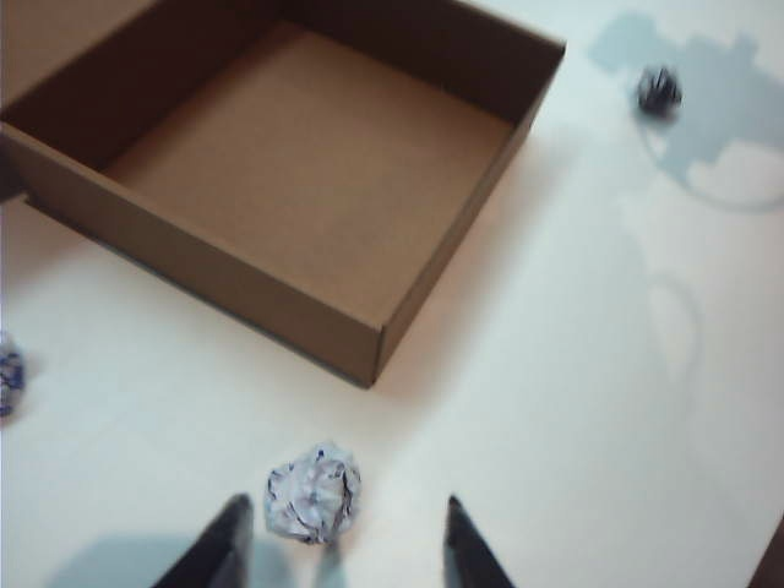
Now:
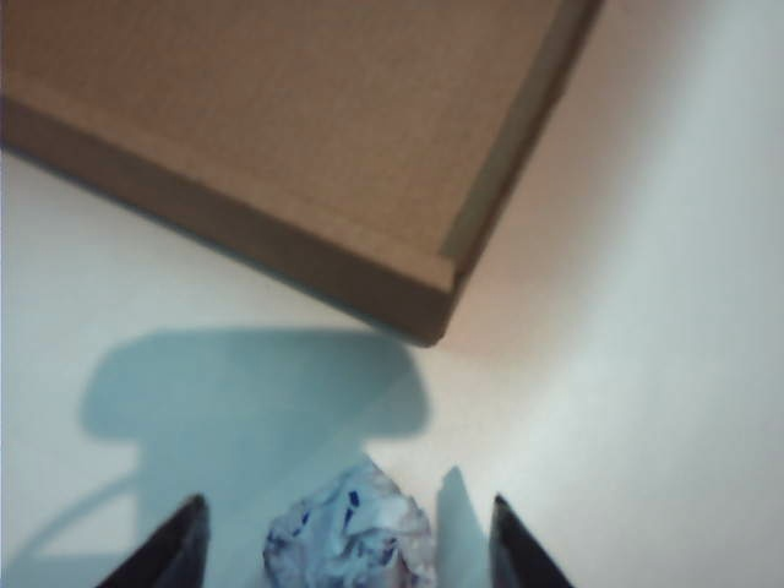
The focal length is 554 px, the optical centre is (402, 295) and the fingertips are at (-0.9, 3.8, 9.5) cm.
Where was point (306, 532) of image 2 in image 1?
[292, 473]
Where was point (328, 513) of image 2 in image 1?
[305, 465]
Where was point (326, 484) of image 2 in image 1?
[303, 453]
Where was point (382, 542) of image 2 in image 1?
[336, 467]
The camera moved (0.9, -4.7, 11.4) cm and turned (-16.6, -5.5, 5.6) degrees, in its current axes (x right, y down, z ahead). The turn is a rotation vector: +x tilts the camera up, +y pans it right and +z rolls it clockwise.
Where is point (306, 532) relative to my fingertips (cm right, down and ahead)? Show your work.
In image 1: (292, 473)
Lens distortion: small
Corrected for the turn = (292, 473) rotated by (16.6, 5.5, -5.6) degrees = (360, 312)
Disparity in y = 312 − 532 = -220 px
Pixels from centre = 312 − 295 = 17 px
Depth = (focal length × move down − pixels from centre × move ahead) ÷ disparity = (554 × (-4.7) − 17 × 11.4) ÷ (-220) = (-2603.8 − 193.8) ÷ (-220) = -2797.6 ÷ (-220) = 12.7 cm
Right of the camera = (x − centre x) × depth ÷ focal length = (306 − 402) × 12.7 ÷ 554 = -2.2 cm
Down from the camera = (y − centre y) × depth ÷ focal length = (532 − 295) × 12.7 ÷ 554 = 5.4 cm
Offset = (right, down, depth) − fingertips = (-2.2, 5.4, 12.7) − (-0.9, 3.8, 9.5) = (-1.3, 1.6, 3.2) cm
Would closing now pinch that exact spot? no
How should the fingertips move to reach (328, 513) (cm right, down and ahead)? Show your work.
In image 1: (305, 465)
Lens distortion: small
Corrected for the turn = (305, 465) rotated by (16.6, 5.5, -5.6) degrees = (371, 304)
Disparity in y = 304 − 513 = -209 px
Pixels from centre = 304 − 295 = 9 px
Depth = (focal length × move down − pixels from centre × move ahead) ÷ disparity = (554 × (-4.7) − 9 × 11.4) ÷ (-209) = (-2603.8 − 102.6) ÷ (-209) = -2706.4 ÷ (-209) = 12.9 cm
Right of the camera = (x − centre x) × depth ÷ focal length = (328 − 402) × 12.9 ÷ 554 = -1.7 cm
Down from the camera = (y − centre y) × depth ÷ focal length = (513 − 295) × 12.9 ÷ 554 = 5.1 cm
Offset = (right, down, depth) − fingertips = (-1.7, 5.1, 12.9) − (-0.9, 3.8, 9.5) = (-0.8, 1.3, 3.4) cm
Would closing now pinch that exact spot? no
